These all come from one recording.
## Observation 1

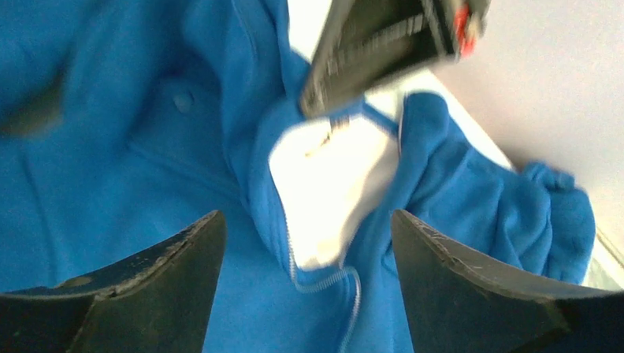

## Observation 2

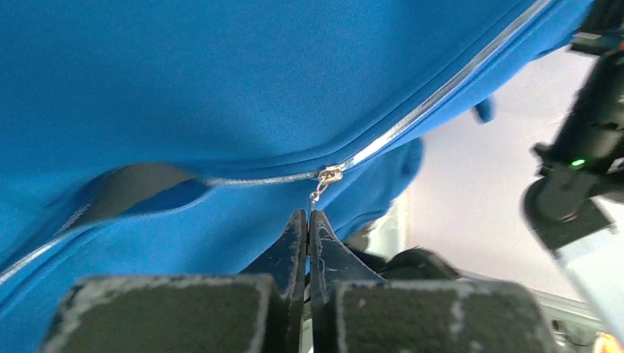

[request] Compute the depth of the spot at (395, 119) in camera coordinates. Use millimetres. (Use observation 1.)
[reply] 403 millimeters
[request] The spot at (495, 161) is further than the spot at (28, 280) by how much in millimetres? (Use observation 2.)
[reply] 447 millimeters
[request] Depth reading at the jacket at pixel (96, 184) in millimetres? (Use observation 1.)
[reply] 228 millimeters
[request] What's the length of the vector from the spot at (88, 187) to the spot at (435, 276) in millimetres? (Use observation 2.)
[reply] 347 millimeters
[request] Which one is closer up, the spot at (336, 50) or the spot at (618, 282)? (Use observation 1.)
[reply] the spot at (336, 50)
